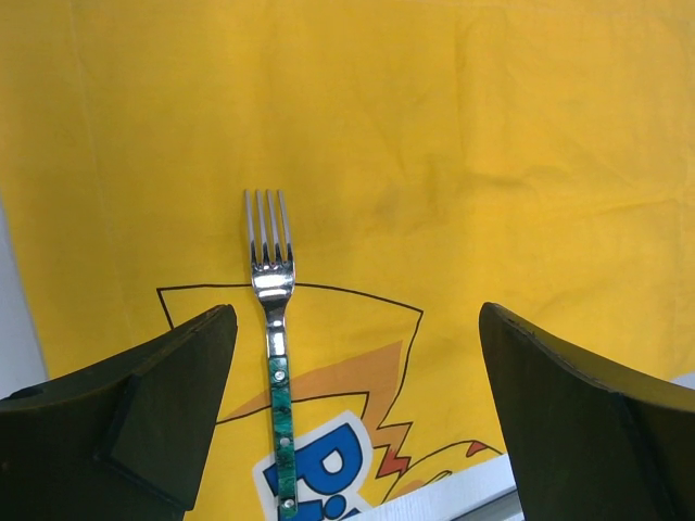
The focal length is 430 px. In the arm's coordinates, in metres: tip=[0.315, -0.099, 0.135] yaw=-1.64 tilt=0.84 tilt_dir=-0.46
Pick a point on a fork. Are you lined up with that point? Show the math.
Fork: pixel (272, 274)
Going straight down, the gripper lands at: (286, 275)
Gap right in the picture: about -0.008 m
Gap up in the picture: about 0.001 m
Picture right, in the arm's axes = (cos(yaw), sin(yaw)) = (cos(-1.64), sin(-1.64)) = (-0.069, -0.998)
Picture up, in the arm's axes = (-sin(yaw), cos(yaw)) = (0.998, -0.069)
Move = gap right * picture right + gap up * picture up = -0.008 * (-0.069, -0.998) + 0.001 * (0.998, -0.069) = (0.002, 0.008) m
New position = tip + move = (0.315, -0.099) + (0.002, 0.008) = (0.317, -0.091) m
Distance to move = sqrt(0.002^2 + 0.008^2) = 0.008 m
Lined up (within 0.02 m)? 0.008 < 0.02, so yes
